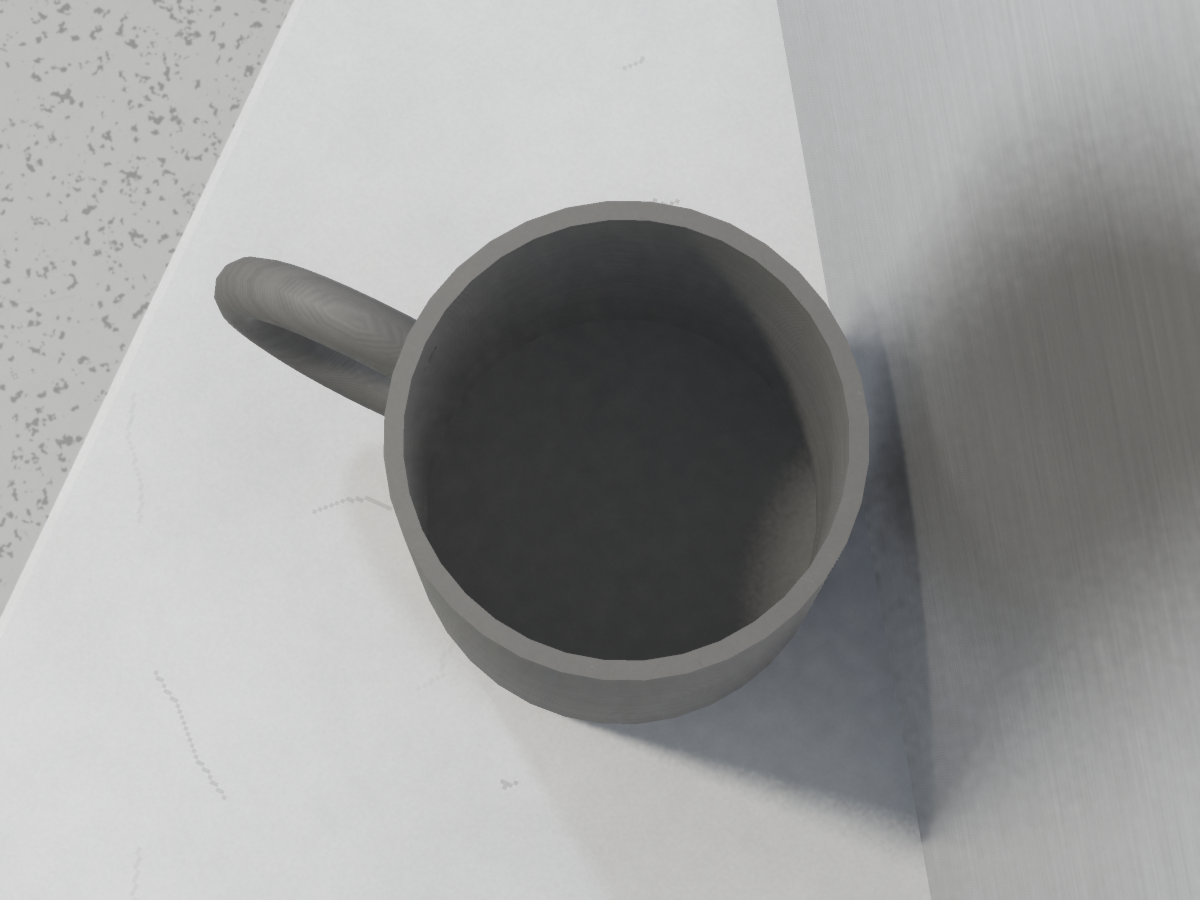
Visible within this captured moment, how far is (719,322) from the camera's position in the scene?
0.60m

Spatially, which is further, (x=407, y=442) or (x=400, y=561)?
(x=400, y=561)

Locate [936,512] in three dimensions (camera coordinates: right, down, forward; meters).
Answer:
(0.049, 0.009, 0.515)

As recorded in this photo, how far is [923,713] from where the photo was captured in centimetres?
57.6

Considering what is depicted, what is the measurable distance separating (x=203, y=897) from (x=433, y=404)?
98 millimetres

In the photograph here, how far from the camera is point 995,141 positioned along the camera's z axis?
0.40 m

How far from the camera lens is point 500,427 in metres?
0.62

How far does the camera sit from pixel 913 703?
1.932 feet

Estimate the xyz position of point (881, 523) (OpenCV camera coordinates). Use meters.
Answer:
(0.047, 0.012, 0.595)

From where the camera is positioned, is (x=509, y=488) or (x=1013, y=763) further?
(x=509, y=488)

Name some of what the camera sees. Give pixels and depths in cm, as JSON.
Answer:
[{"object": "mug", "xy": [599, 447], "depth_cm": 61.8}]

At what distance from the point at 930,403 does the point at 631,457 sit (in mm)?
123

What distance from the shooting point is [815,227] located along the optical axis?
24.75 inches

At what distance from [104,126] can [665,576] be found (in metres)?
0.68

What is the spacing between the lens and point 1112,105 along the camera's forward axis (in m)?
0.33

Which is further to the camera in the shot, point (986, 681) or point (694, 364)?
point (694, 364)

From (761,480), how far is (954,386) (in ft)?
0.48

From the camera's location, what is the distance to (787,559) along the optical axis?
2.019ft
